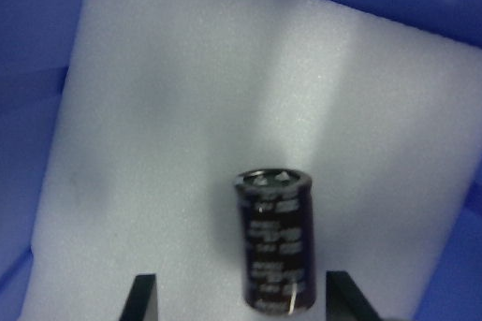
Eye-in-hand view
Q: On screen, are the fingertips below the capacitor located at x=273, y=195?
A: Yes.
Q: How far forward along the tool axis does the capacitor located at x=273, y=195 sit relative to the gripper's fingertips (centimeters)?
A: Approx. 1.1 centimeters.
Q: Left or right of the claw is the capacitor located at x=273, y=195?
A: Right.
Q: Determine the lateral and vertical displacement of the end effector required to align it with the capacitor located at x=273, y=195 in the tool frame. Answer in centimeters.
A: 1.3 centimeters right; 3.4 centimeters up.
